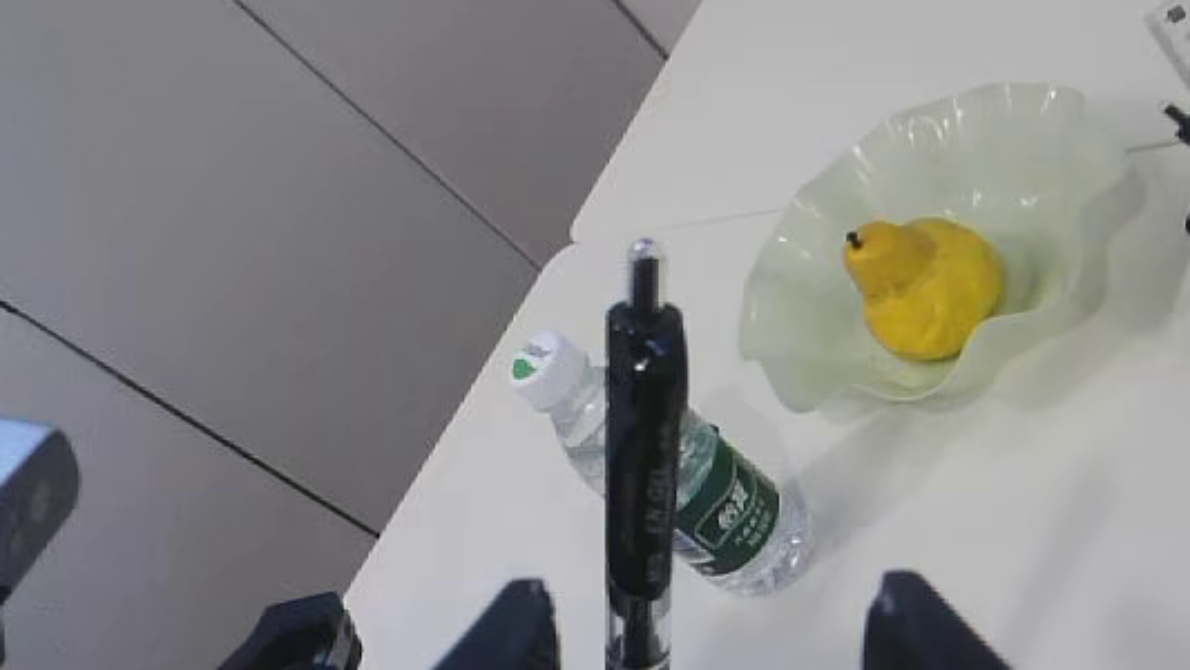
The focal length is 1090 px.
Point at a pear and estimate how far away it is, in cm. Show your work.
Location: (923, 289)
Edges: (859, 294), (1002, 287)
Apparent size = √((1002 − 859)² + (294 − 287)²) = 143 px
Actual size ≈ 7.2 cm
Depth = focal length × actual size ÷ apparent size = 1090 × 7.2 ÷ 143 = 54.9 cm
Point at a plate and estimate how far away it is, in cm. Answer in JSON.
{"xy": [1043, 152], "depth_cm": 58.9}
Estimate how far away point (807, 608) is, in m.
0.54
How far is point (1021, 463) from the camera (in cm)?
51.0
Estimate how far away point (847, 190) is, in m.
0.66
